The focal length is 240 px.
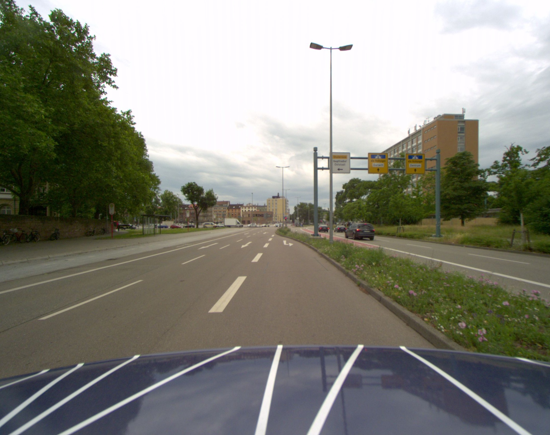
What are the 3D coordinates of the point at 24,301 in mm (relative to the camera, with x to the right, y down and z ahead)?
(-6124, 2071, 5927)

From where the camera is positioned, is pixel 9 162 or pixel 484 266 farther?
pixel 9 162

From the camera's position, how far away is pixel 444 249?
15184 mm

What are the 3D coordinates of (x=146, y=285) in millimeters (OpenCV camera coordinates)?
(-3856, 2034, 7207)

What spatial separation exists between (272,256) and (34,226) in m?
21.7

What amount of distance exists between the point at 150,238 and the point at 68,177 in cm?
1020

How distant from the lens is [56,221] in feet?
77.3

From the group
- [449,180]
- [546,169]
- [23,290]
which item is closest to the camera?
[23,290]

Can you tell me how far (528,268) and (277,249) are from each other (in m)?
11.6

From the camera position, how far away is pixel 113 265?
11271mm

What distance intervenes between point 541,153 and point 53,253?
4587cm

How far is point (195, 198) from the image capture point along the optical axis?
55.2 meters

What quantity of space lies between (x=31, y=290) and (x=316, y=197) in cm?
1686

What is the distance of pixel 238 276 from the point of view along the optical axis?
7.76m

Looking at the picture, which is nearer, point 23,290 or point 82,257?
point 23,290

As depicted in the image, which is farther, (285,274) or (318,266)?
(318,266)

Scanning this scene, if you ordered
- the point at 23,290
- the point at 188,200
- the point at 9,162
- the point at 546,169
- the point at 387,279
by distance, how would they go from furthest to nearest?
the point at 188,200, the point at 546,169, the point at 9,162, the point at 23,290, the point at 387,279

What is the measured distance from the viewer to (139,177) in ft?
88.9

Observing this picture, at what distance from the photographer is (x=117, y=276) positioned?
8619 mm

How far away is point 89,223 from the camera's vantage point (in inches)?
1240

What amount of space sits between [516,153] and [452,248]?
27.3 m

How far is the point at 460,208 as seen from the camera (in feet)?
104

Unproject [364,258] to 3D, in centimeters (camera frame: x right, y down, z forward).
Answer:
(353, 159, 920)
